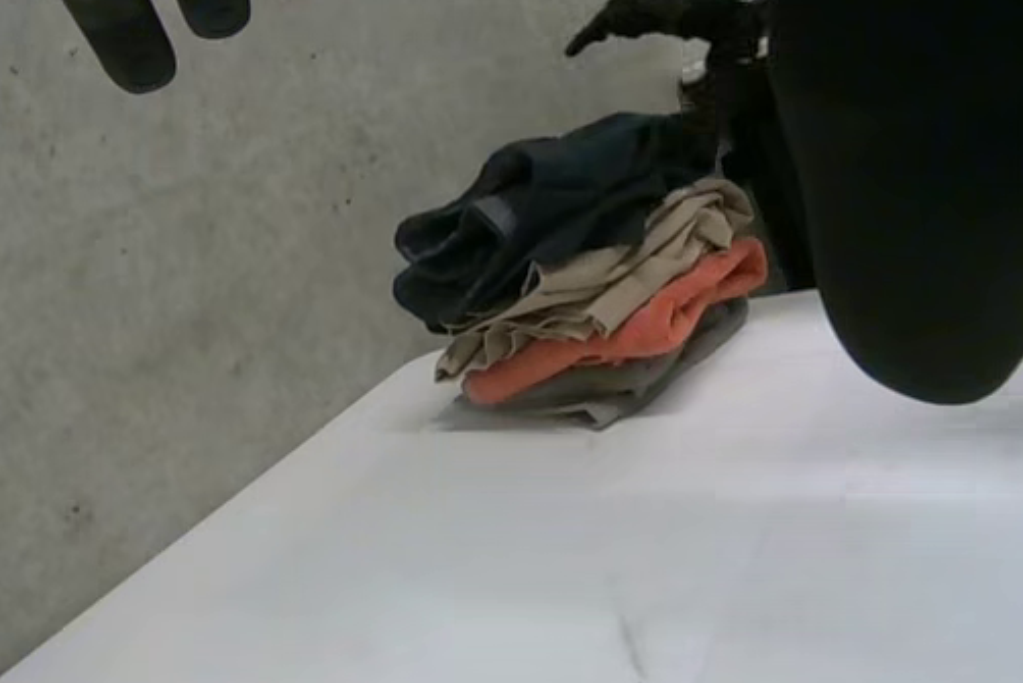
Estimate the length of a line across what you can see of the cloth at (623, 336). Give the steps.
Physical span ~ 24.7 cm
Endpoints: (485, 405), (764, 266)
Span in pixels = sqrt((764 - 485)**2 + (405 - 266)**2) = 312 px
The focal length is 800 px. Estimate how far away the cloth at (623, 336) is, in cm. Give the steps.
Distance from the camera = focal length * physical span / span in pixels = 800 * 24.7 / 312 = 63.3 cm
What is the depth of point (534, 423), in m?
0.653
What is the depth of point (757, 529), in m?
0.418
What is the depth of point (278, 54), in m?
0.928
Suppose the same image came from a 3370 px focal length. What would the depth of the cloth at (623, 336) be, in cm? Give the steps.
Distance from the camera = focal length * physical span / span in pixels = 3370 * 24.7 / 312 = 266.8 cm
